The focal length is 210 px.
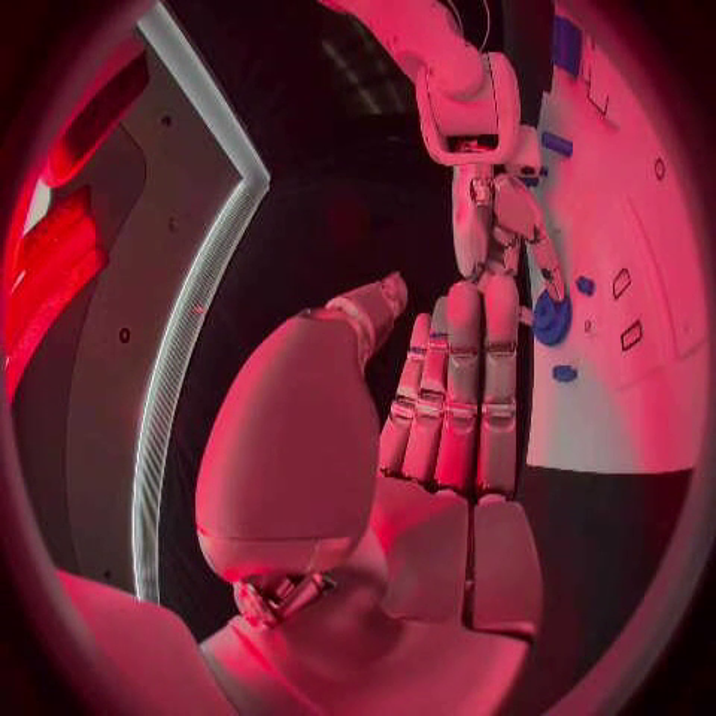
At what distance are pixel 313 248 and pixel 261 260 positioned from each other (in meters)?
0.355

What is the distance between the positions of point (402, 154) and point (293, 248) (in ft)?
2.610

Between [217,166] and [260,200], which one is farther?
[260,200]

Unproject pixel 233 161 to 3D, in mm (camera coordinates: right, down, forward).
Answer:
(-932, -1143, 1015)

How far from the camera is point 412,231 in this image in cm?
80.2

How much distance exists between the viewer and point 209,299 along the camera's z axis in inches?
41.41

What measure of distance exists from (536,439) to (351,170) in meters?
1.335

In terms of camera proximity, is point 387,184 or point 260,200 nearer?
point 387,184

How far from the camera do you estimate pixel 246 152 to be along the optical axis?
1076 millimetres

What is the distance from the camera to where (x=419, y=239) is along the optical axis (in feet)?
2.567

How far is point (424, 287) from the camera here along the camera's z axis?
0.727 metres

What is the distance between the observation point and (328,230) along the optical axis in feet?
3.077

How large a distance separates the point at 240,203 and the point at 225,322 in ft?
2.530

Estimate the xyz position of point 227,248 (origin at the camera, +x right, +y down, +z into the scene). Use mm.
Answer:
(-917, -601, 1117)

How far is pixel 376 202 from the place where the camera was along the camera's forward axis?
902 millimetres

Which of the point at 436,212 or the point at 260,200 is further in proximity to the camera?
the point at 260,200

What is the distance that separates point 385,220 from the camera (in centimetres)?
85.8

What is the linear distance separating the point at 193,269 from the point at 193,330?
308 millimetres

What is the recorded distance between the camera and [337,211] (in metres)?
0.961

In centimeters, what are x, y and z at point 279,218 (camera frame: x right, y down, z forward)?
(-52.1, -71.0, 110.0)

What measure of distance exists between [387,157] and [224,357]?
1.307 m
